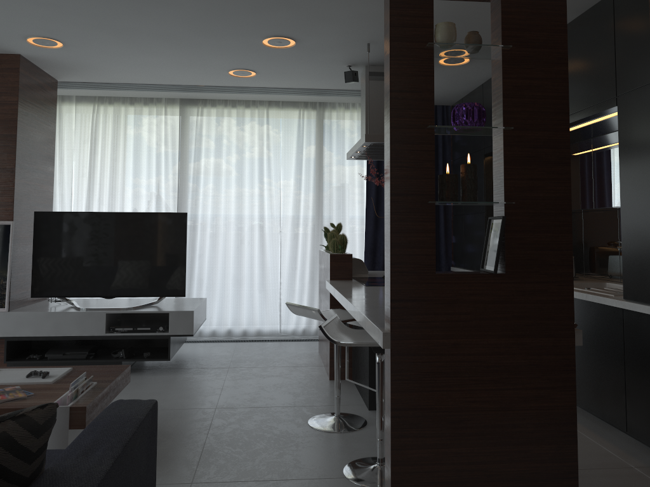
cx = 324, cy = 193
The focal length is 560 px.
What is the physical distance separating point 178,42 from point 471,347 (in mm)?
3179

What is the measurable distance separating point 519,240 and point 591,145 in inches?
102

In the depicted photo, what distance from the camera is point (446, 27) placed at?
7.13 feet

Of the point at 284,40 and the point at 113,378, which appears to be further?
the point at 284,40

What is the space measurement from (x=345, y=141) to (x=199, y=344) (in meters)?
2.65

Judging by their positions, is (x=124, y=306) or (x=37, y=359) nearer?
(x=37, y=359)

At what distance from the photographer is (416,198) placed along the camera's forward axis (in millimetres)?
2149

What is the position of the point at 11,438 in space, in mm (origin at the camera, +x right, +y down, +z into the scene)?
(-768, 600, 1371)

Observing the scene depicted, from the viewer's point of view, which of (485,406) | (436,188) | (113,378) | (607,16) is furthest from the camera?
(436,188)

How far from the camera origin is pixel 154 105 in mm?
6091

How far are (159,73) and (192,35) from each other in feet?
3.74

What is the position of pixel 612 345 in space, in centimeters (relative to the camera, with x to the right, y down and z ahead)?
(167, 88, 324)

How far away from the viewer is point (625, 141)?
3.15 m

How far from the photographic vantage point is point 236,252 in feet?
19.7

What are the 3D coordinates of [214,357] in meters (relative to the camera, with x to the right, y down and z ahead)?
(-0.99, 1.48, 5.03)

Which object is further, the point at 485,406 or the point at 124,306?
the point at 124,306

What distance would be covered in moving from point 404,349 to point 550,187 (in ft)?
2.79

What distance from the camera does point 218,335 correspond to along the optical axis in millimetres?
5932

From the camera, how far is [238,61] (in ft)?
15.4

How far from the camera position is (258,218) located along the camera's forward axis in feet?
20.0

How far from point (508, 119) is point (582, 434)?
2.04 m

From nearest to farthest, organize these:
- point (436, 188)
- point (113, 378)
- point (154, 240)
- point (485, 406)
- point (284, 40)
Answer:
point (485, 406)
point (113, 378)
point (284, 40)
point (154, 240)
point (436, 188)

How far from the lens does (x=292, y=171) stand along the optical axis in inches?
243
